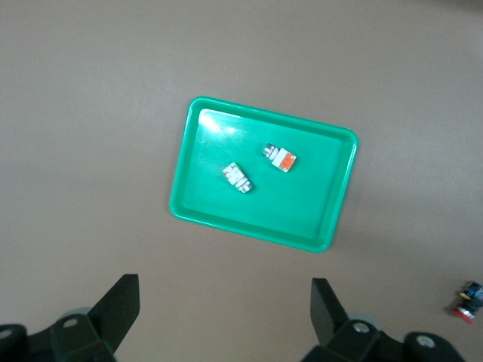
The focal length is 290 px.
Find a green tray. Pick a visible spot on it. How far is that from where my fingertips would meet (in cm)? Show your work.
Where the fingertips would meet: at (225, 294), depth ~ 16.4 cm
Green tray: at (290, 209), depth ~ 61.0 cm
Forward = object depth - fingertip depth = 61.0 - 16.4 = 44.6 cm
Right of the fingertips ~ 10.8 cm
Down from the fingertips ~ -1.0 cm
Distance = sqrt(forward**2 + right**2 + down**2) = sqrt(44.6**2 + 10.8**2 + (-1.0)**2) = 45.9 cm
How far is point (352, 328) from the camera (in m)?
0.10
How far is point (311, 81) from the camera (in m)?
0.58
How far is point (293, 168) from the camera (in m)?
0.60
